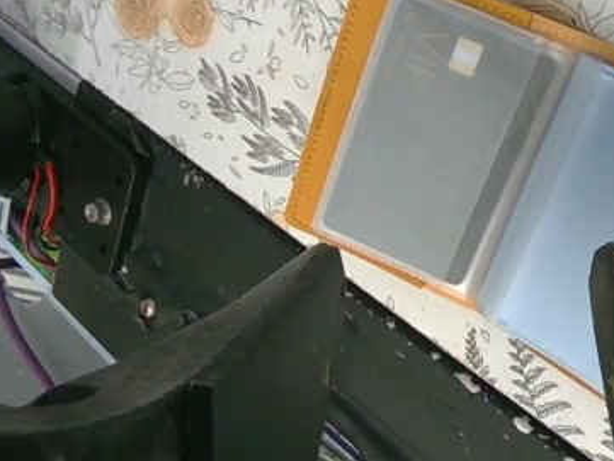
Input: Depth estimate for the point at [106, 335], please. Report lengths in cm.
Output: Roughly 42.1 centimeters.
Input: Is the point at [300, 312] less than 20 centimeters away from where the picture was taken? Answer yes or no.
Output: Yes.
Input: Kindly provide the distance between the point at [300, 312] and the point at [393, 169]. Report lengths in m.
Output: Around 0.136 meters.
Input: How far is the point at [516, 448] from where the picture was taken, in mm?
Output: 260 millimeters, roughly.
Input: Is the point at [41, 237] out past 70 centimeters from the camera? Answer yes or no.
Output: No.
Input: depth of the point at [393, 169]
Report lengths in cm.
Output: Estimated at 24.7 centimeters.
